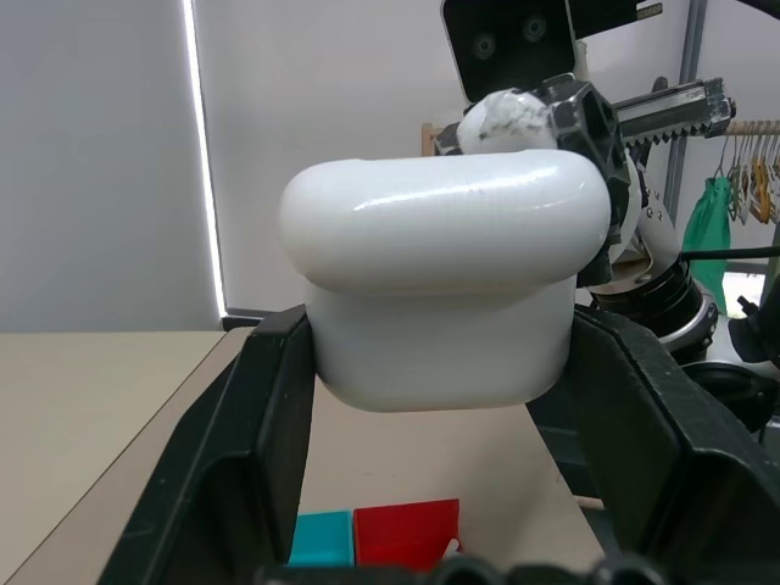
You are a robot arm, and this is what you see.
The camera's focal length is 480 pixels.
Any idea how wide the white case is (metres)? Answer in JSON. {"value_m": 0.046}
